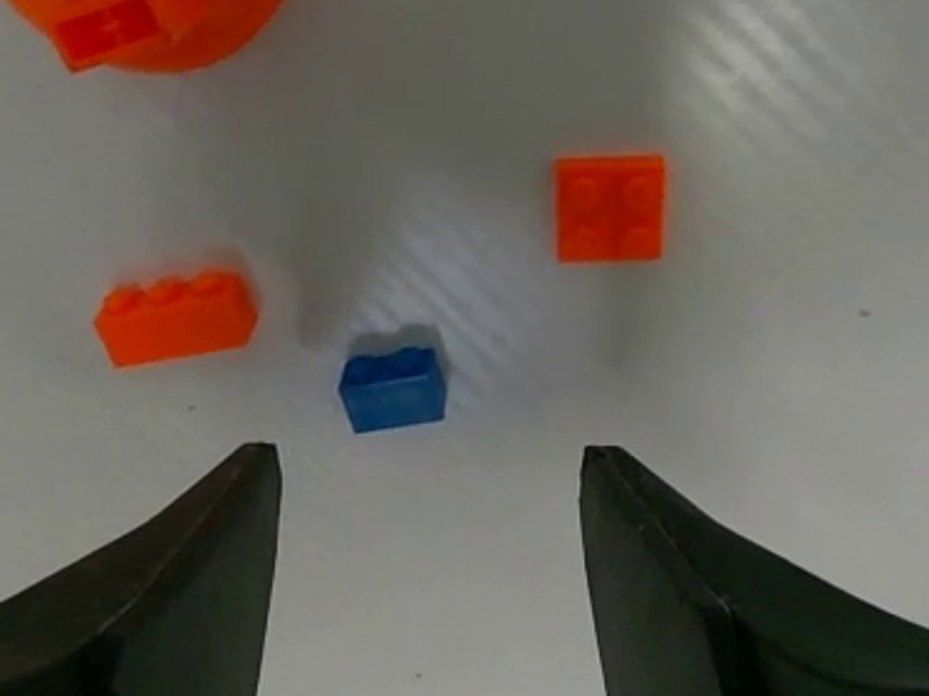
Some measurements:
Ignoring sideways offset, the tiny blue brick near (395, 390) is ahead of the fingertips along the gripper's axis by 0.016m.
